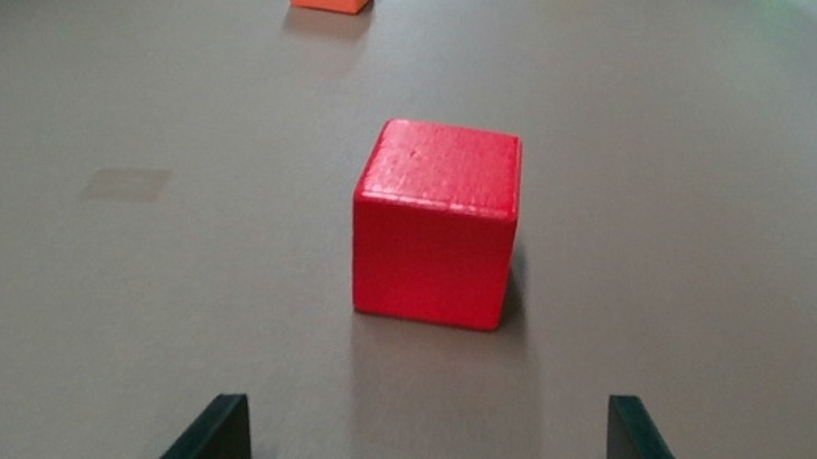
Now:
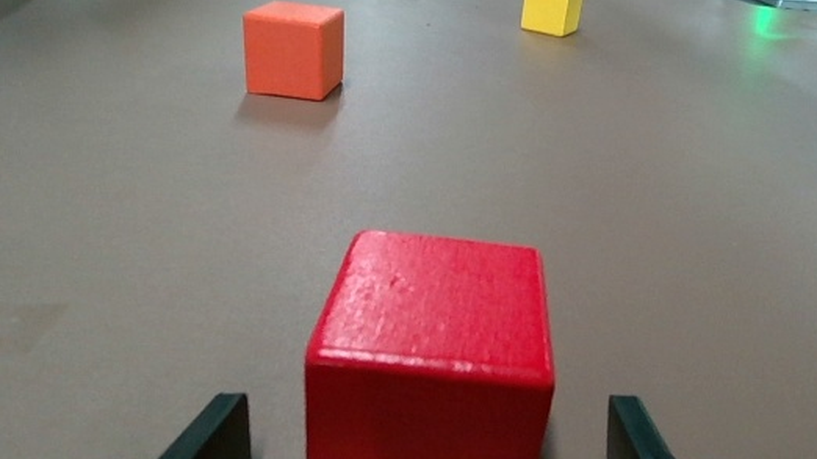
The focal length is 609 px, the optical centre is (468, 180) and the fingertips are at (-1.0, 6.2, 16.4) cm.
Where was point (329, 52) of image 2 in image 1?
out of view
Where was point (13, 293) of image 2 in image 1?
[132, 162]
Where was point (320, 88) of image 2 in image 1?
[354, 3]
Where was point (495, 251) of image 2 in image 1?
[487, 136]
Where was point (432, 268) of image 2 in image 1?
[440, 146]
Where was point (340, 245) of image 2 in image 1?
[373, 133]
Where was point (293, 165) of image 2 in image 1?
[332, 70]
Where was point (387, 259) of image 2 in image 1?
[409, 138]
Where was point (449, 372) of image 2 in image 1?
[447, 210]
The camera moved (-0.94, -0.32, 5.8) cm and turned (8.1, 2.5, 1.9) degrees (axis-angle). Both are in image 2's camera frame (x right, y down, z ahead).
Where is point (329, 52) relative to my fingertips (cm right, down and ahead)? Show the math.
Same point in image 1: out of view, so can't triangulate
Estimated depth ≈ 38.0 cm
Right of the camera = (x − centre x) × depth / focal length = (329 − 468) × 38.0 / 609 = -8.7 cm
Down from the camera = (y − centre y) × depth / focal length = (52 − 180) × 38.0 / 609 = -8.0 cm
From the fingertips = (right, down, depth) − fingertips = (-8.7, -8.0, 38.0) − (-1.0, 6.2, 16.4) = (-7.7, -14.2, 21.6) cm
Is that point where the fingertips would close? no
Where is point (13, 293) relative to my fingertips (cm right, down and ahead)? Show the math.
Same point in image 1: (132, 162)
Lens distortion: small
With the camera's turn undone = (132, 162) rotated by (-8.1, -2.5, -1.9) degrees = (95, 261)
Disparity in x = 95 − 13 = 82 px
Pixels from centre = 95 − 468 = -373 px
Depth = (focal length × move right − pixels from centre × move ahead) / disparity = (609 × (-0.94) − (-373) × 5.8) / 82 = (-572.46 − (-2163.4)) / 82 = 1590.94 / 82 = 19.4 cm
Right of the camera ≈ -14.7 cm
Down from the camera ≈ 3.7 cm
From the fingertips = (right, down, depth) − fingertips = (-14.7, 3.7, 19.4) − (-1.0, 6.2, 16.4) = (-13.7, -2.5, 3.0) cm
Is that point where the fingertips would close? no
